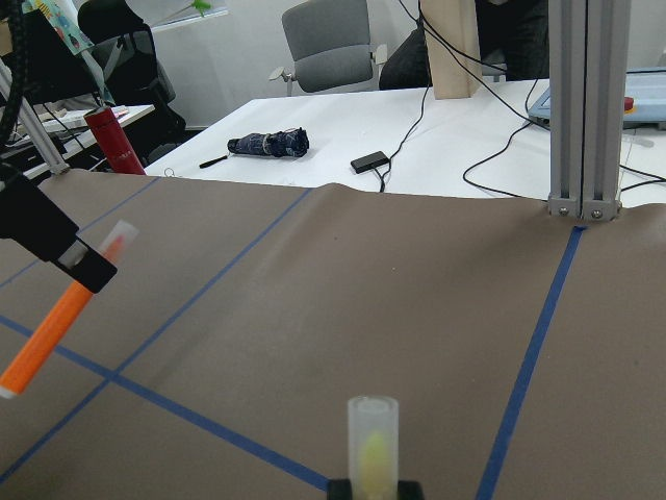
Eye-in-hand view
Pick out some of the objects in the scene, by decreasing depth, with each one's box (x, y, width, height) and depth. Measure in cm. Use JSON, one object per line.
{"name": "gray office chair", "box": [268, 0, 119, 96], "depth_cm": 243.4}
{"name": "gray office chair", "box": [482, 49, 25, 33], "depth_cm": 140.4}
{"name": "dark blue folded umbrella", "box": [228, 128, 81, 29], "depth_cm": 114.1}
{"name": "red cylindrical bottle", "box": [84, 106, 62, 69], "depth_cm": 110.7}
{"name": "black power adapter", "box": [351, 151, 38, 23], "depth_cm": 101.7}

